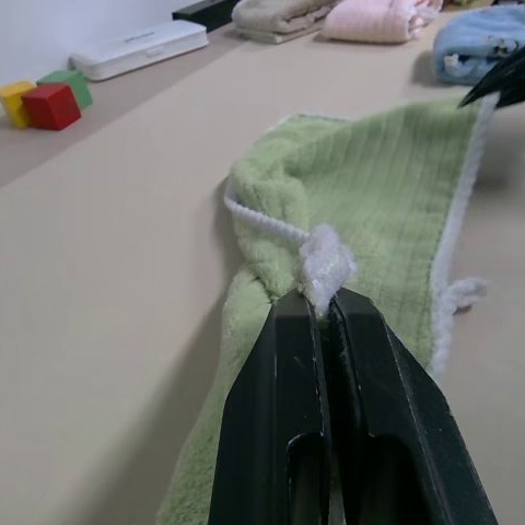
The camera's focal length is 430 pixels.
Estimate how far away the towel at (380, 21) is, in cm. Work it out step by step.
Real span ≈ 15.3 cm
Edges: (325, 21), (429, 21)
Span in the image = 429 - 325 = 104 px
Depth = focal length * real span / span in the image = 430 * 15.3 / 104 = 63.3 cm
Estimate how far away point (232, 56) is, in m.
0.633
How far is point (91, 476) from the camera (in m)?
0.182
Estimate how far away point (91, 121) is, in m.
0.493
